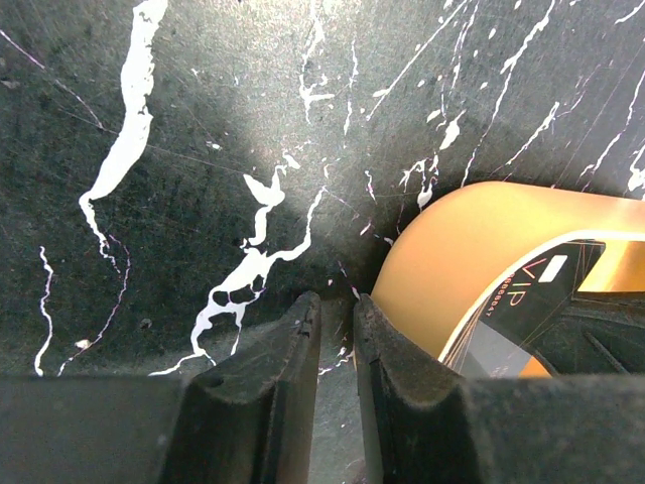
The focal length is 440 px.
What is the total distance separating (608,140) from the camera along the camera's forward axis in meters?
0.177

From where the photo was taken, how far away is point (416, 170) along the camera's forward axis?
0.139 m

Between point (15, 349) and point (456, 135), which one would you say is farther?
point (456, 135)

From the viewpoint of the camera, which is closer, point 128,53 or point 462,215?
point 128,53

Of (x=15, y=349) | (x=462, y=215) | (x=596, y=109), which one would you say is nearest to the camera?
(x=15, y=349)

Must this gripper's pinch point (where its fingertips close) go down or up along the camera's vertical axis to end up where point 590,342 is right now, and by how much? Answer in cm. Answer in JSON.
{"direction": "down", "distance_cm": 2.1}

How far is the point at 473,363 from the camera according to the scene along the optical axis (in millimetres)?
195

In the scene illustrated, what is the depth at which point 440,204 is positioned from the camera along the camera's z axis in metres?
0.140

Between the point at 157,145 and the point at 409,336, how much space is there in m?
0.086

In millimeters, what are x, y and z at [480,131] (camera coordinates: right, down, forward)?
(52, -37, 142)

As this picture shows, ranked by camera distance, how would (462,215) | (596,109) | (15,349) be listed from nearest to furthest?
(15,349) → (462,215) → (596,109)

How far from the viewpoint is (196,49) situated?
93mm

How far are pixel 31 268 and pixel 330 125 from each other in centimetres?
8.0

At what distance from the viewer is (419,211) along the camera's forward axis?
0.150 meters

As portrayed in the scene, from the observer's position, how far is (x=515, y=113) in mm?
145

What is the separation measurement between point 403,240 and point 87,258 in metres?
0.090

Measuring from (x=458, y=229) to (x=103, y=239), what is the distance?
0.317 feet

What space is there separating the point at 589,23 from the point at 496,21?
0.041m

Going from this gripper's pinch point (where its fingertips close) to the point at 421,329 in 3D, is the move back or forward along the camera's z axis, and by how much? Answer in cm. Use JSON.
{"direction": "back", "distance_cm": 2.3}

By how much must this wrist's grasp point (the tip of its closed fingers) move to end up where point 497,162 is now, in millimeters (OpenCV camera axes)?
(59, -48, 5)

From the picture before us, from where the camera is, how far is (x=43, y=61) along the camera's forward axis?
84mm

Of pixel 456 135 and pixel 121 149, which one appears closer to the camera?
pixel 121 149

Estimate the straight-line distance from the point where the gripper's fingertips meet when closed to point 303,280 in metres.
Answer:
0.014

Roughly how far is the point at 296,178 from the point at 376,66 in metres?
0.036

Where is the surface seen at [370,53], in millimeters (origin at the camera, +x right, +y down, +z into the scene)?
(12, -48, 111)

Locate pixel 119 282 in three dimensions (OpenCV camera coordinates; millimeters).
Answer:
(-53, 11, 115)

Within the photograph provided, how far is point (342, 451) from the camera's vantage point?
0.219 metres
